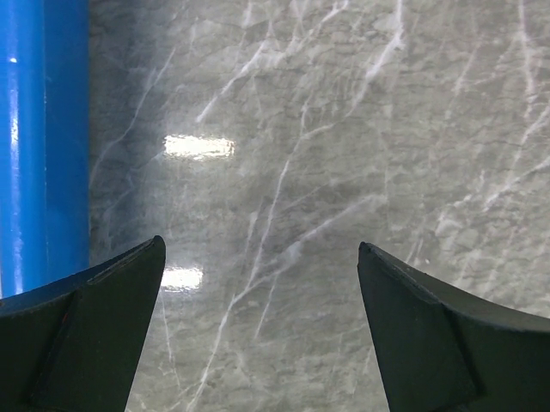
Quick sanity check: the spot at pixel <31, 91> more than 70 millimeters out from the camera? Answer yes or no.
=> yes
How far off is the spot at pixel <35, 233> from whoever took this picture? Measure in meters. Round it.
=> 0.14 meters
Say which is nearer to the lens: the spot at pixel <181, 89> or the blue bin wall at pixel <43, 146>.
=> the blue bin wall at pixel <43, 146>
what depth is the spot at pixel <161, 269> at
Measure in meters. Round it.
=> 0.15 meters
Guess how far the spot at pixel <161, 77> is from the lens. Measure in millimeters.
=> 257 millimeters
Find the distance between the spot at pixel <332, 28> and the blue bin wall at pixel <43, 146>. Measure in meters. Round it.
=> 0.22 meters
